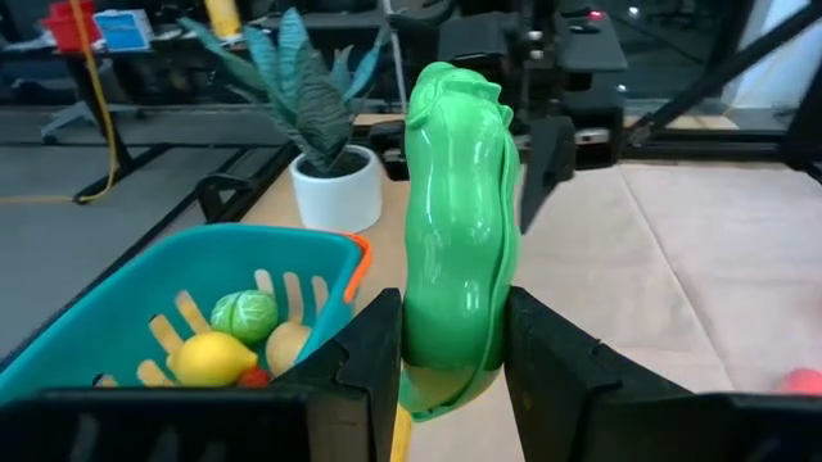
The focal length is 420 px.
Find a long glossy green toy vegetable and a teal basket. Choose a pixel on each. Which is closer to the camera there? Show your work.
Long glossy green toy vegetable: at (460, 148), depth ≈ 9.7 cm
Teal basket: at (207, 262), depth ≈ 33.9 cm
Compare the depths: 9.7 < 33.9
Closer to the camera: long glossy green toy vegetable
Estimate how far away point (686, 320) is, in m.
0.349
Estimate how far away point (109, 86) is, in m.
3.315
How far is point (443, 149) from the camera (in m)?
0.098
